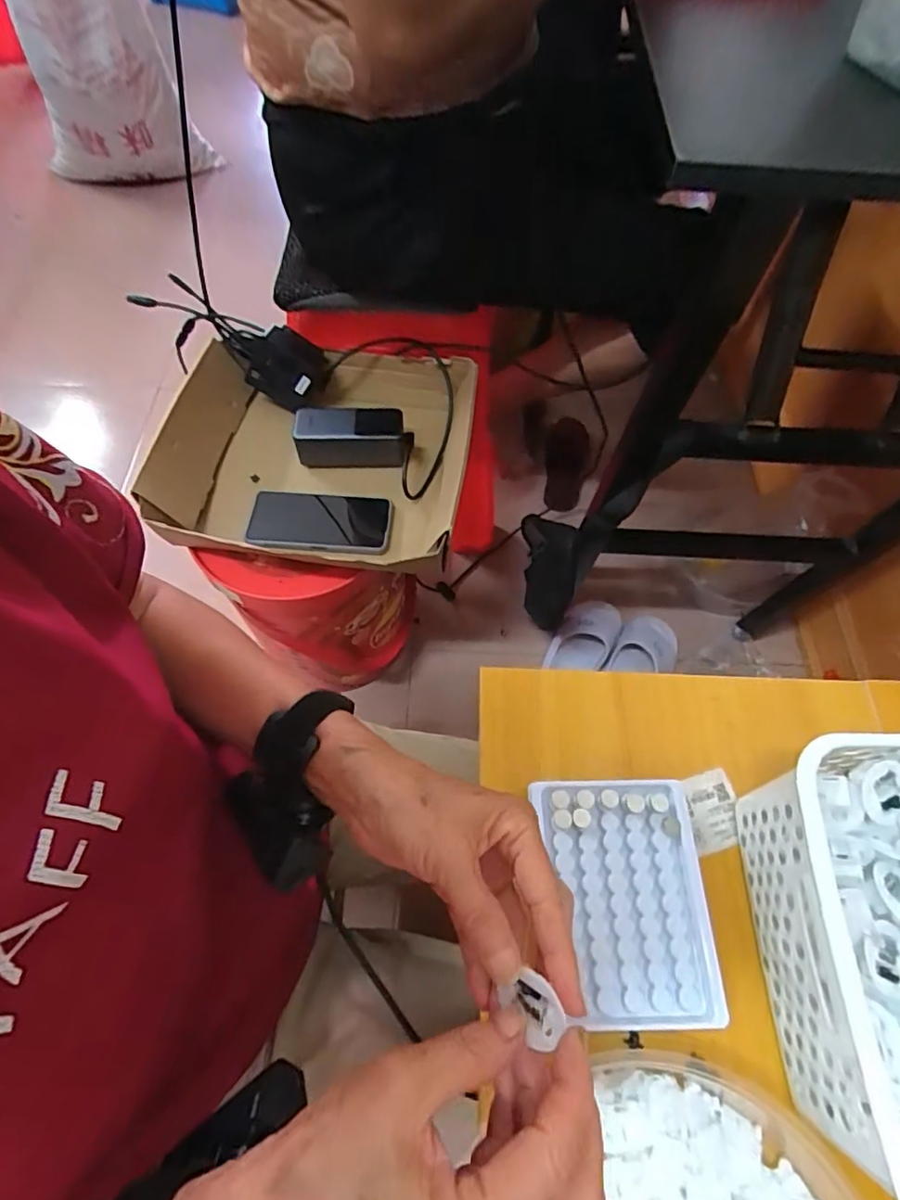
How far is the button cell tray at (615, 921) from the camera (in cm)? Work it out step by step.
Endpoints: (604, 781), (655, 1031)
Physical size ≈ 15.2 cm
Size in pixels = sqrt((655 - 604)^2 + (1031 - 781)^2) = 255 px
Focal length ≈ 560 px
Distance from the camera = focal length * physical size / size in pixels = 560 * 15.2 / 255 = 33.4 cm
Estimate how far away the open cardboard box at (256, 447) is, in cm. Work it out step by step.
Endpoints: (151, 441), (466, 466)
Physical size ≈ 38.3 cm
Size in pixels = sqrt((466 - 151)^2 + (466 - 441)^2) = 316 px
Distance from the camera = focal length * physical size / size in pixels = 560 * 38.3 / 316 = 67.9 cm
